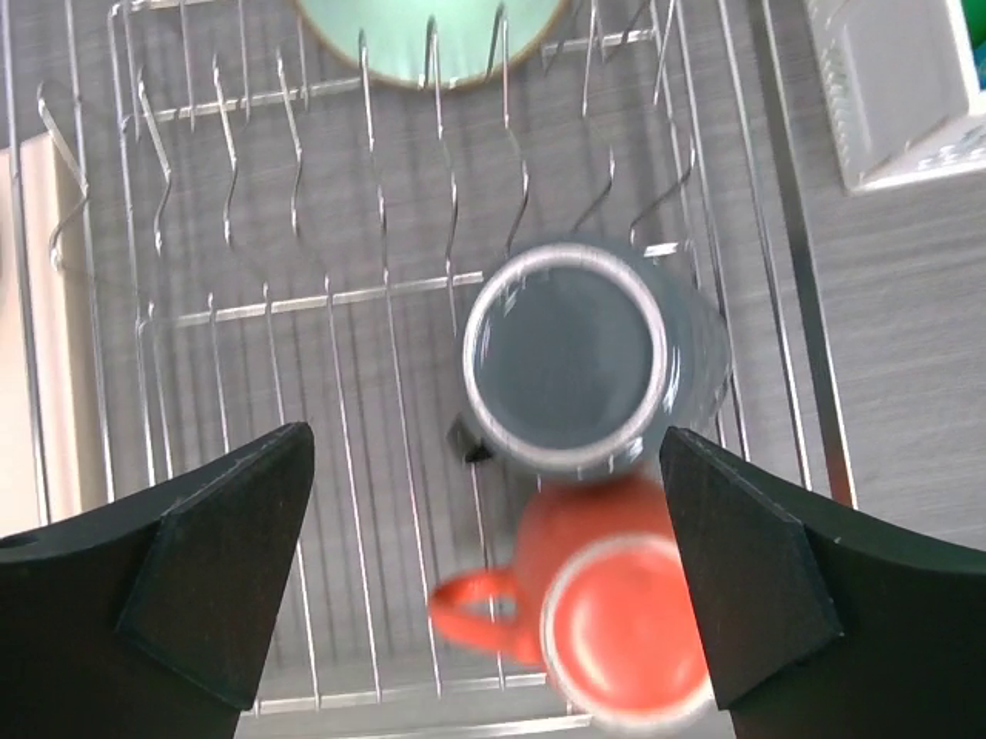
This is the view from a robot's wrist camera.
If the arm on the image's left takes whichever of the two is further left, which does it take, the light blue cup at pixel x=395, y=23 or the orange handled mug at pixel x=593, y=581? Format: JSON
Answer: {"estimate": "the light blue cup"}
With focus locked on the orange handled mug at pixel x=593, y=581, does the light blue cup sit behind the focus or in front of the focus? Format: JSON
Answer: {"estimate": "behind the focus"}
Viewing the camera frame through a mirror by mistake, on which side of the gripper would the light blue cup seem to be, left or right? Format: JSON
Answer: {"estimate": "right"}
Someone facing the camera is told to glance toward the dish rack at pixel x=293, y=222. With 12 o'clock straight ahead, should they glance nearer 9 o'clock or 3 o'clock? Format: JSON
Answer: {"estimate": "3 o'clock"}
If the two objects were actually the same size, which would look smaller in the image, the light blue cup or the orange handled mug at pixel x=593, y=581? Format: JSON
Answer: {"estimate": "the light blue cup"}
